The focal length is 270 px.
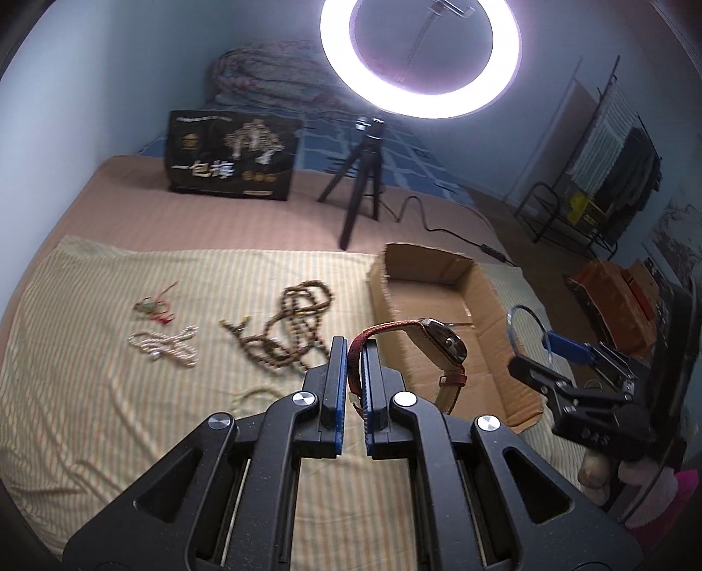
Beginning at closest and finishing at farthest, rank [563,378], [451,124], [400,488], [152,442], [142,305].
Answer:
1. [563,378]
2. [152,442]
3. [400,488]
4. [142,305]
5. [451,124]

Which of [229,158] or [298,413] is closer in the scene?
[298,413]

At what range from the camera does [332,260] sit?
15.00 inches

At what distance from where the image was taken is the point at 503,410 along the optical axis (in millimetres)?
277

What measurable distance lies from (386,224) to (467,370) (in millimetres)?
299

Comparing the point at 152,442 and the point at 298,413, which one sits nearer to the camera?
the point at 298,413

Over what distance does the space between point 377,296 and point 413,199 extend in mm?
370

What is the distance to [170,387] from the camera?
0.660 ft

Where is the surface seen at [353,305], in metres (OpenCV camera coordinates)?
(0.003, 0.035, 0.339)

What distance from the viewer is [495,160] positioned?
1683 millimetres

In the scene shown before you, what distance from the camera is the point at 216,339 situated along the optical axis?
9.93 inches

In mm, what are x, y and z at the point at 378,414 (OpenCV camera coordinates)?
(8, 41, 74)

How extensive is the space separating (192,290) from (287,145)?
26.5 cm

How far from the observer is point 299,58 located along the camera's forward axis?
0.764 m

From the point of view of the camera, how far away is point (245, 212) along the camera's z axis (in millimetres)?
406

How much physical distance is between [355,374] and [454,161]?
1.949 m

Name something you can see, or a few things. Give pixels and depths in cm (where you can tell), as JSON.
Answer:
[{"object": "striped cloth", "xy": [88, 395]}, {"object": "red-strapped watch", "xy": [432, 347], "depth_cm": 12.1}]

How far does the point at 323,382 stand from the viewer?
9.2cm
